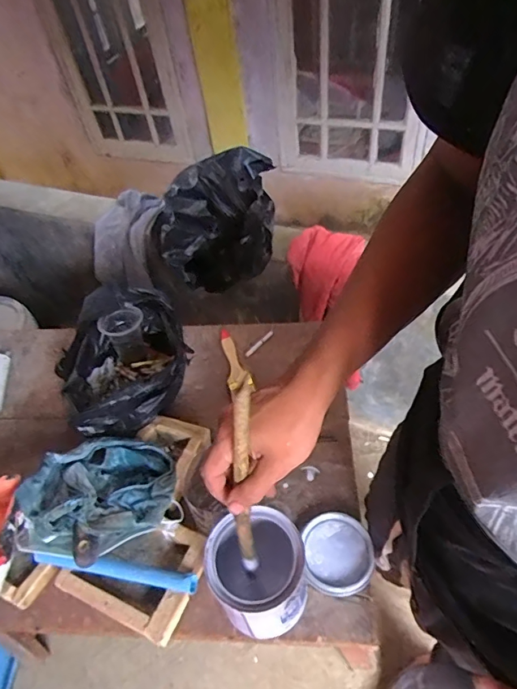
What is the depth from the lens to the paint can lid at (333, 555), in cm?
57.5
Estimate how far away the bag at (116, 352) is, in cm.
71.1
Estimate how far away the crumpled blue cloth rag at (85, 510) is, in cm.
58.6
